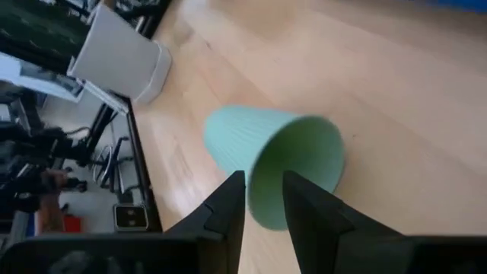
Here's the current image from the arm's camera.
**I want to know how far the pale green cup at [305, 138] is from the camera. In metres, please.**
0.165

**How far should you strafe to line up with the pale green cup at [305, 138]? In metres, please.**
0.031 to the right

